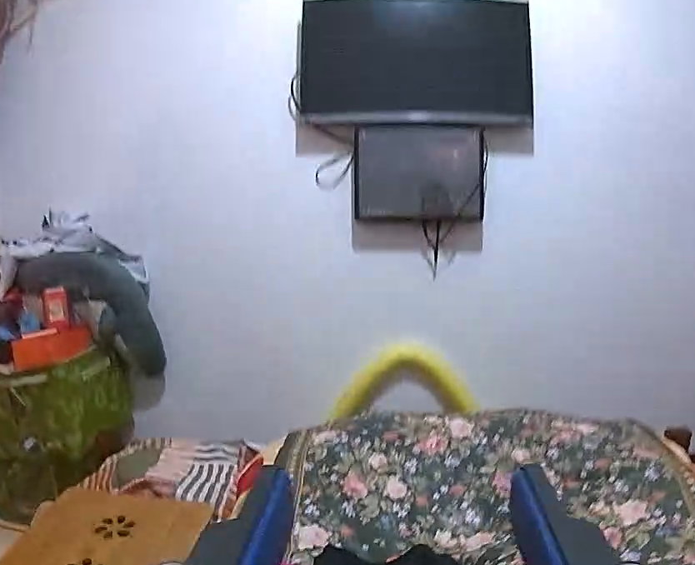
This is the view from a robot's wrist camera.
Question: How far off is the smaller dark panel at 417,172 from whoever took this picture, in metres? Answer in JSON.
Answer: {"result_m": 1.53}

Question: How far off is the flat wooden board at 108,552 from whoever took this picture, in metres? Answer in JSON.
Answer: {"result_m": 0.68}

Question: How far off is the green bag at 41,418 from whoever took this picture, in metres? Answer in JSON.
Answer: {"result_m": 1.32}

Question: How far off is the yellow curved bar at 406,357 from whoever took this picture, in metres? Answer in JSON.
Answer: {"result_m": 1.66}

Question: How far off is the surface at 573,543 from whoever took this picture, in metres? Answer in JSON.
Answer: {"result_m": 0.08}

Question: How far off is the black television at 415,60 from whoever took this picture, in metres? Answer in JSON.
Answer: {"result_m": 1.48}

